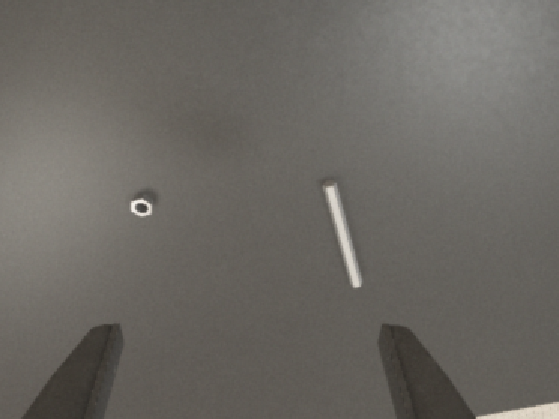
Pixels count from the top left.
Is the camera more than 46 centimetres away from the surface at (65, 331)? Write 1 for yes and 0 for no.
0
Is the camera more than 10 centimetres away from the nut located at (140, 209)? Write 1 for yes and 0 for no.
1
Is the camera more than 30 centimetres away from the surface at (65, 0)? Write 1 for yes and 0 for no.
0
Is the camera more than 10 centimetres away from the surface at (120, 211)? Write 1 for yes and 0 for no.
1
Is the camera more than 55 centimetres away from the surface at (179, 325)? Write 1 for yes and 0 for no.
0
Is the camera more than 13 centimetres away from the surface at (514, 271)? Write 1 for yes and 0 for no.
1
